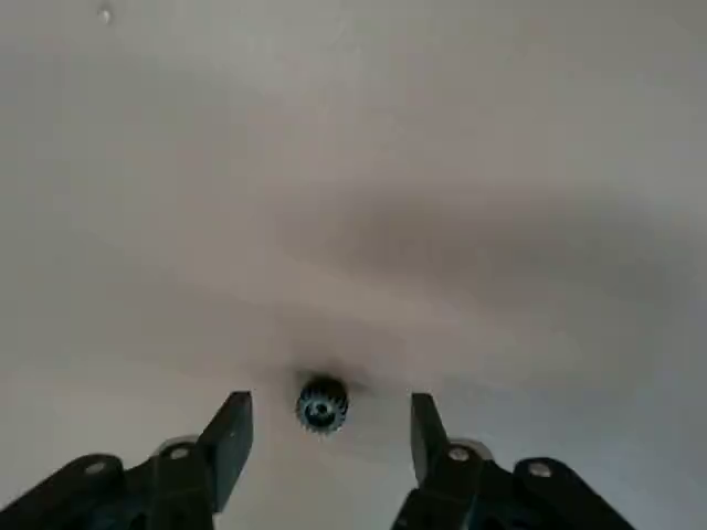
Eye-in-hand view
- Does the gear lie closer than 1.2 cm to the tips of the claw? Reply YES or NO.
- NO
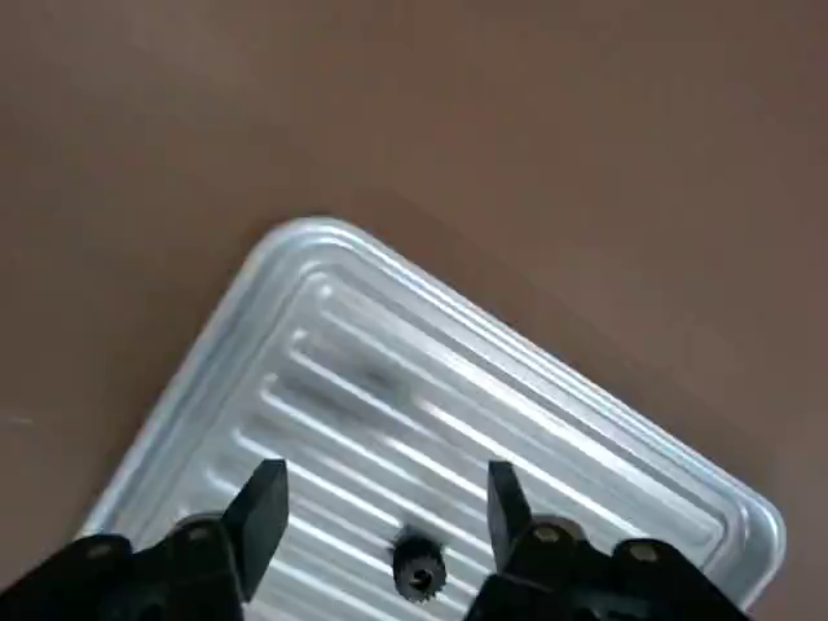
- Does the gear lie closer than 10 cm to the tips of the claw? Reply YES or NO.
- YES
